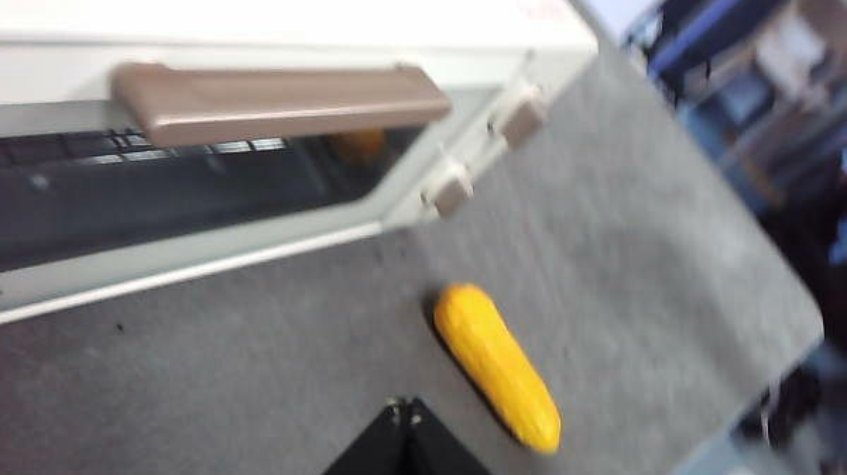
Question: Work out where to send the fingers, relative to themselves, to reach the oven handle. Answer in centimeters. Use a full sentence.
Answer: The move that takes the tool tip to the oven handle, in its own frame, is 4.3 centimetres left, 5.6 centimetres up and 12.5 centimetres forward.

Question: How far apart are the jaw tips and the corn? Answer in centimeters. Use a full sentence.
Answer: Measured at the fingertips, my distance to the corn is 33.0 centimetres.

